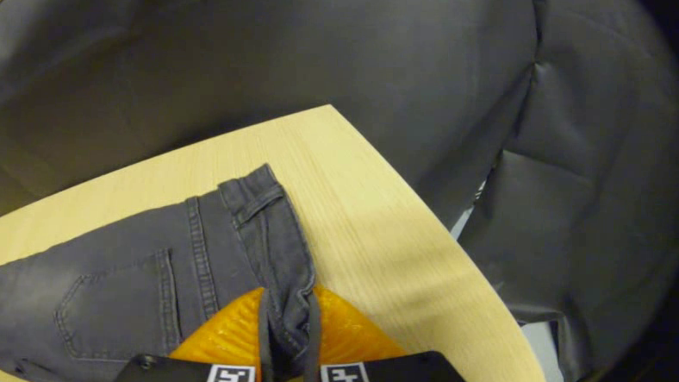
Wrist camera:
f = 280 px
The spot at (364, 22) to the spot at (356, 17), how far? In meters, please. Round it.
0.01 m.
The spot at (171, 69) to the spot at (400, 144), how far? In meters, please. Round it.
0.29 m.
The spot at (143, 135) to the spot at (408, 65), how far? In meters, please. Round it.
0.30 m.
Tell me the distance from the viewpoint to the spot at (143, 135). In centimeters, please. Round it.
22 cm.
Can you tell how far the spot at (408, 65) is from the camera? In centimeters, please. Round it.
27 cm.
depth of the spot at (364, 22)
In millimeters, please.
221 mm.
